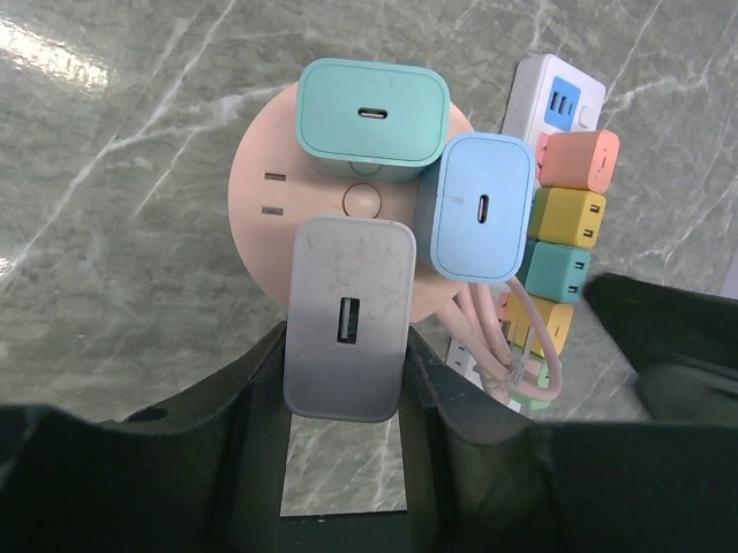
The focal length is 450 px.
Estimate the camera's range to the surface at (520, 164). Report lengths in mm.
126 millimetres.
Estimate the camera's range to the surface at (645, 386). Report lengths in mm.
186 millimetres.
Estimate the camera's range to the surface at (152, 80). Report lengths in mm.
231 millimetres.
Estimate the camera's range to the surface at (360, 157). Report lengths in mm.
126 millimetres.
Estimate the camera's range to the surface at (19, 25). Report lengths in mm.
201 millimetres.
